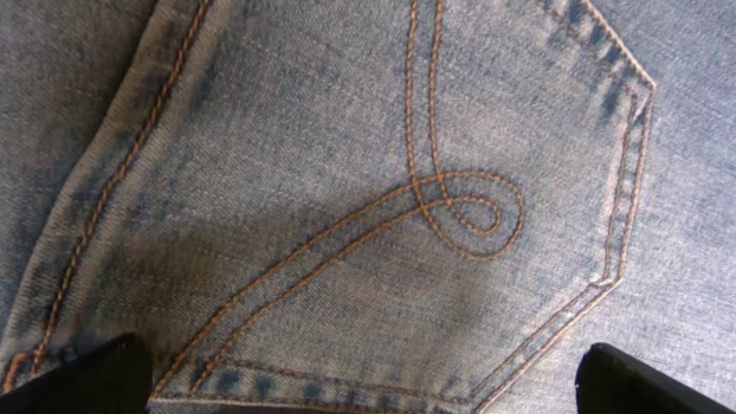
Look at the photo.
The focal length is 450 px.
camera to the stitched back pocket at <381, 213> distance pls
Approx. 11.6 cm.

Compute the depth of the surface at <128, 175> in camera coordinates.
Approx. 8.9 cm.

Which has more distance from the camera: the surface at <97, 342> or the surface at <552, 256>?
The surface at <552, 256>.

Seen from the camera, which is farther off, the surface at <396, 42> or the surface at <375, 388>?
The surface at <375, 388>.

